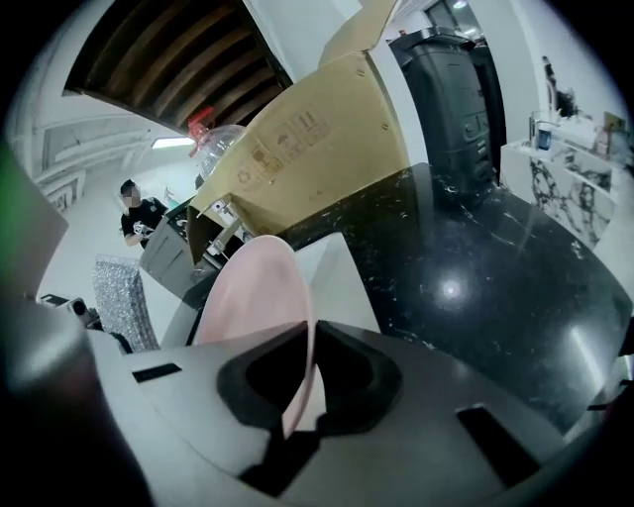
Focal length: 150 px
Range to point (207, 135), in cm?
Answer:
36 cm.
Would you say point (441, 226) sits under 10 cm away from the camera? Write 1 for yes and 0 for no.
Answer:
0
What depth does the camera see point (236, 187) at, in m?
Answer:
0.32 m.
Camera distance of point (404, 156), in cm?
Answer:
32 cm.
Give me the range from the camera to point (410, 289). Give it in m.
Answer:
0.14 m.
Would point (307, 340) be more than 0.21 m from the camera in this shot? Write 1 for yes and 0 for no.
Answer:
0
